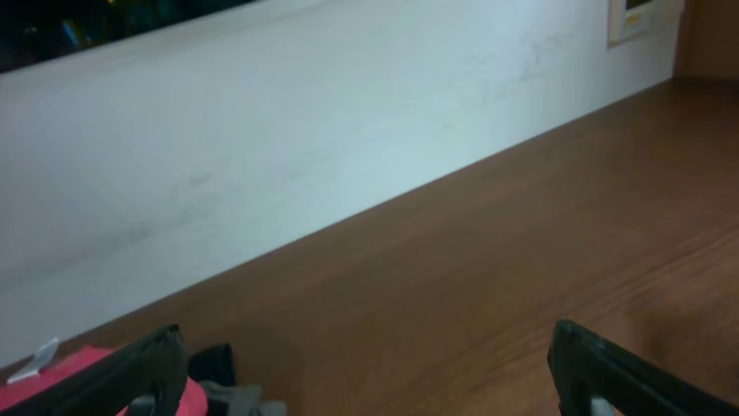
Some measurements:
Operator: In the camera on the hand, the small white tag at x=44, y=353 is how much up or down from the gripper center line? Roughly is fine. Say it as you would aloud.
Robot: Down twenty-one centimetres
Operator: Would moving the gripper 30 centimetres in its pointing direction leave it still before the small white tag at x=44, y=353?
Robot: Nope
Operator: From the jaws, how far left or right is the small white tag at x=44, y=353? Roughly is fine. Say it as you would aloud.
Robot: Left thirty-one centimetres
